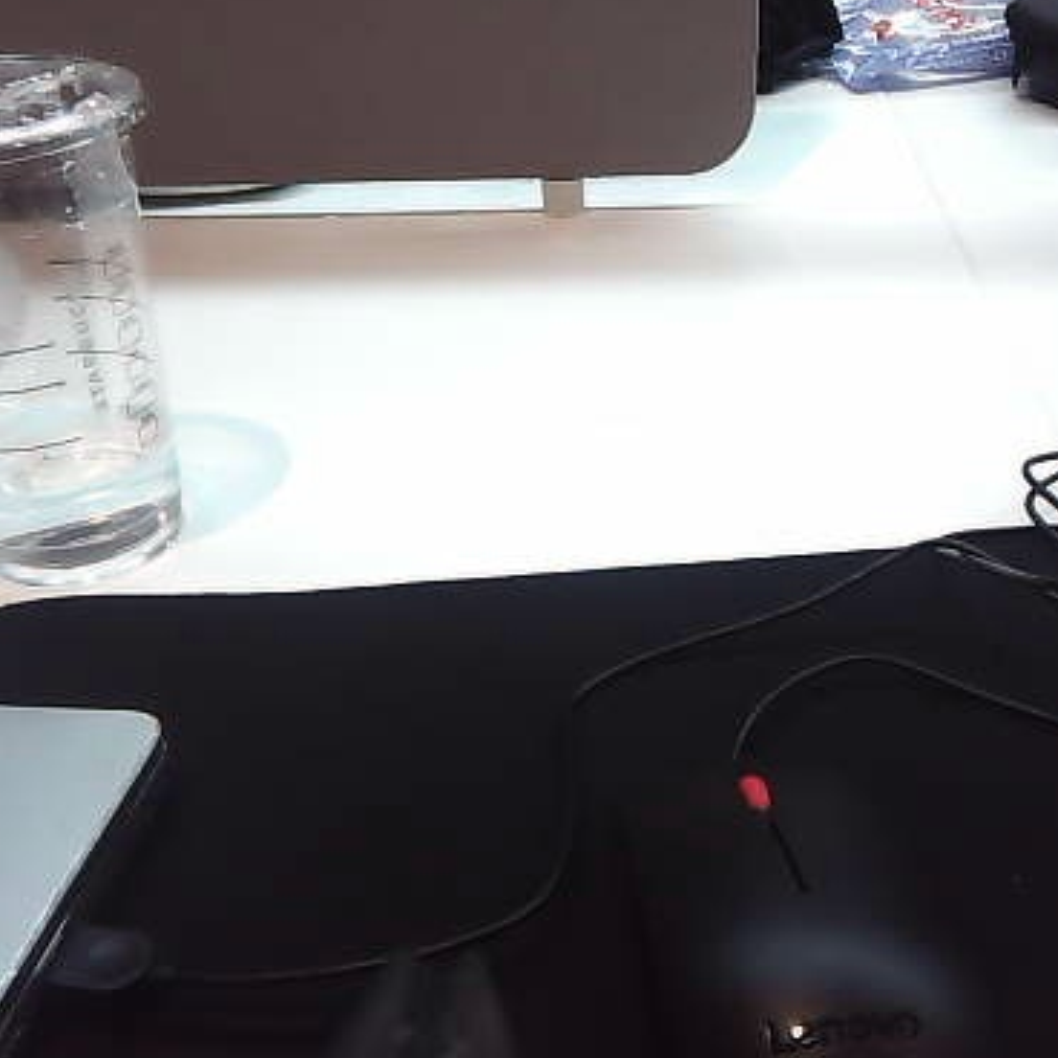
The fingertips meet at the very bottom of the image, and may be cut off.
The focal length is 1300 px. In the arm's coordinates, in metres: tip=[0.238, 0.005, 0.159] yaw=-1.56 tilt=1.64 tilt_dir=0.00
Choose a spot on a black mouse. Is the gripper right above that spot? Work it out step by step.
Black mouse: at (820, 1010)
Spot straight below the gripper: below the picture
Error right in the picture: about 0.048 m
Error up in the picture: about 0.092 m
Picture right, in the arm's axes = (cos(yaw), sin(yaw)) = (cos(-1.56), sin(-1.56)) = (0.011, -1.000)
Picture up, in the arm's axes = (-sin(yaw), cos(yaw)) = (1.000, 0.011)
Move = error right * picture right + error up * picture up = 0.048 * (0.011, -1.000) + 0.092 * (1.000, 0.011) = (0.093, -0.047) m
Goal = tip + move = (0.238, 0.005) + (0.093, -0.047) = (0.331, -0.042) m
Distance to move = sqrt(0.093^2 + (-0.047)^2) = 0.104 m
Lined up (within 0.02 m)? 0.104 >= 0.02, so no
